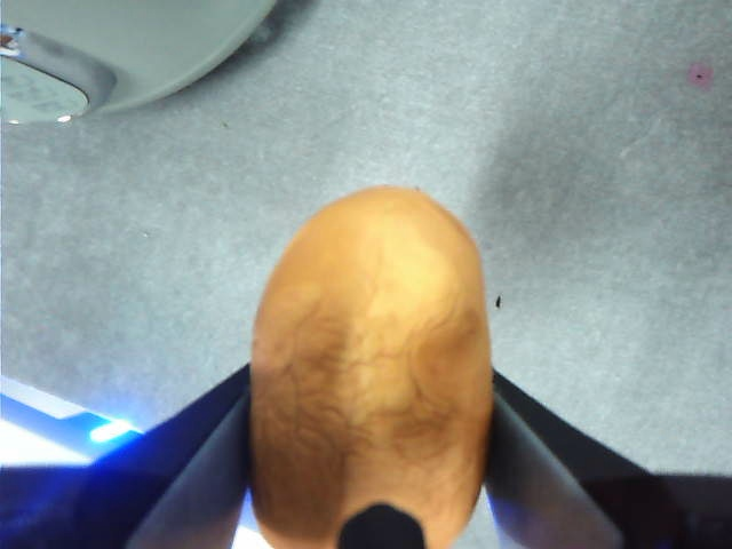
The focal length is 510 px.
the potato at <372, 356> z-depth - 9 cm.
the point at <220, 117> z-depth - 27 cm.
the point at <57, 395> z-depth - 30 cm.
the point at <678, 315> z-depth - 24 cm.
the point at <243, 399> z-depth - 11 cm.
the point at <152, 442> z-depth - 9 cm.
